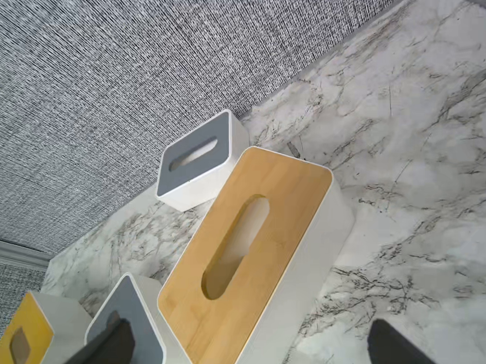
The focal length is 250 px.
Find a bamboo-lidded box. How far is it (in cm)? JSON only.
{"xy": [242, 286], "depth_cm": 23.6}
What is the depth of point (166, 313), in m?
0.273
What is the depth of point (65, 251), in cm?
74.1
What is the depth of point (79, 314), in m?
0.490
